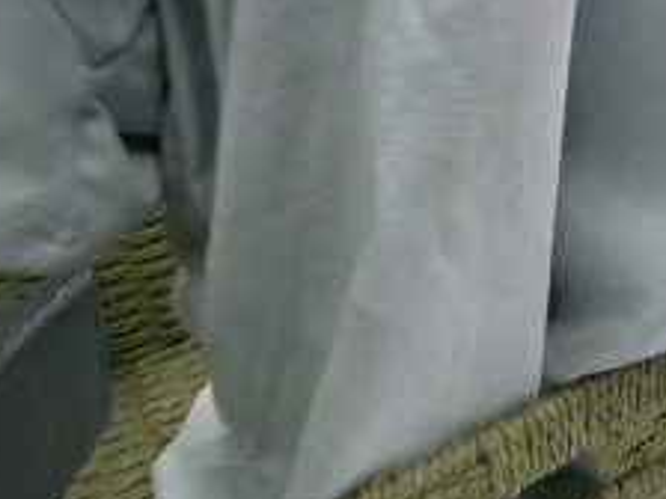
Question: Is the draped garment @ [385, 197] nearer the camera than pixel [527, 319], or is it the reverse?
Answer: The draped garment @ [385, 197]

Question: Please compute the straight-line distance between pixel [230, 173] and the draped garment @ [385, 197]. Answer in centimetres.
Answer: 3.3 cm

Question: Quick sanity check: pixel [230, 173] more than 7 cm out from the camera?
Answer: Yep

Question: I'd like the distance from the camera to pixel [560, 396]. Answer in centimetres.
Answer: 15.6 cm

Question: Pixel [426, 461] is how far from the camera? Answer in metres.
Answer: 0.145 m

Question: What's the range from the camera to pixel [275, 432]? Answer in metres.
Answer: 0.158 m

